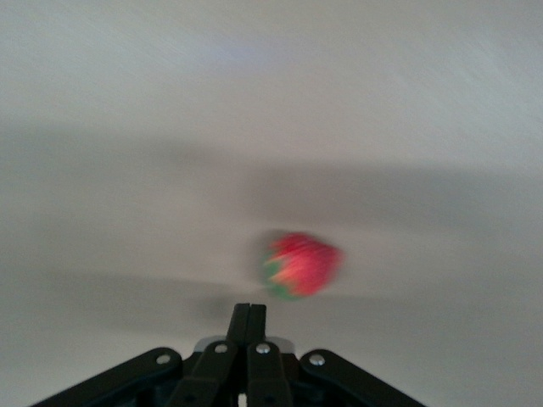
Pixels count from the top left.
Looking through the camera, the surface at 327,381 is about 10 centimeters away.
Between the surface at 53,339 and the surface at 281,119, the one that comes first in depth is the surface at 281,119.
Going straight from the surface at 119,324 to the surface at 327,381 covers 14 centimeters.
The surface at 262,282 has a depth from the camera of 18 centimeters.
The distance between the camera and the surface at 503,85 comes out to 16 centimeters.
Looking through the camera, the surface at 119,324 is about 19 centimeters away.
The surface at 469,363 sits 20 centimeters from the camera.
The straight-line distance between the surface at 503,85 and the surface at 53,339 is 28 centimeters.
